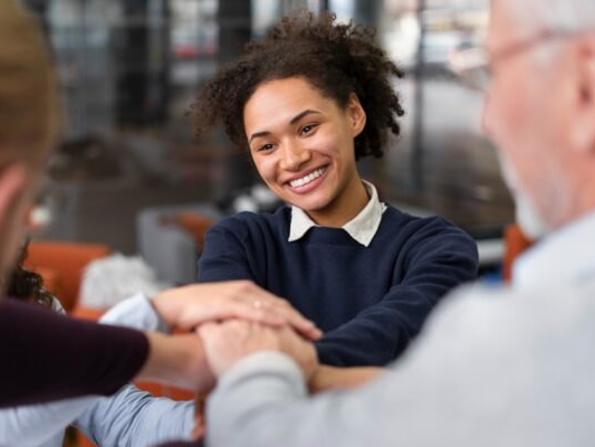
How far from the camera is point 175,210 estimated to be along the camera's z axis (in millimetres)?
7300

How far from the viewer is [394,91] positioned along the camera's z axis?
2157mm

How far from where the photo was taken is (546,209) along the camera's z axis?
88cm

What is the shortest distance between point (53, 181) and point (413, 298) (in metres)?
6.23

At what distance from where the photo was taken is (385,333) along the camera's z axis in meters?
1.30

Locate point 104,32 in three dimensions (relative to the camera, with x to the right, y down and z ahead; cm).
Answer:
(-149, -147, 755)

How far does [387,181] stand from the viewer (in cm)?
828

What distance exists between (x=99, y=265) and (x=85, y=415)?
2842 millimetres

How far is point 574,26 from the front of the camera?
2.71 feet

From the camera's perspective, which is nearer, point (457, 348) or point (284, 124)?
point (457, 348)

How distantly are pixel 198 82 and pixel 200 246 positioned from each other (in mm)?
1870

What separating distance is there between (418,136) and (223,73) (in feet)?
20.5

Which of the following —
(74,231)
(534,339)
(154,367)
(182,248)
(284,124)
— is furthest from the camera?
(74,231)

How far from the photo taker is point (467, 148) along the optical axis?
27.2ft

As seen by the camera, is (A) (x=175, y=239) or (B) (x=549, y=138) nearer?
(B) (x=549, y=138)

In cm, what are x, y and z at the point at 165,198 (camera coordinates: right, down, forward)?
(-107, -20, 798)

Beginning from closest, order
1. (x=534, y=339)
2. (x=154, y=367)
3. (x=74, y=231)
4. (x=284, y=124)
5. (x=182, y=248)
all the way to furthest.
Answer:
(x=534, y=339) → (x=154, y=367) → (x=284, y=124) → (x=182, y=248) → (x=74, y=231)

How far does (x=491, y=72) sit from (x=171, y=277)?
221 inches

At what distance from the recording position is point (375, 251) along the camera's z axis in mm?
1777

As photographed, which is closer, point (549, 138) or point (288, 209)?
point (549, 138)

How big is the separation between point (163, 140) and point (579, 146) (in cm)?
717

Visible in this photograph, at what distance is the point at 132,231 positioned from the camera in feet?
26.0

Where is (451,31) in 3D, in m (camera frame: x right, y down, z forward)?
(1.18, -1.47, 7.62)
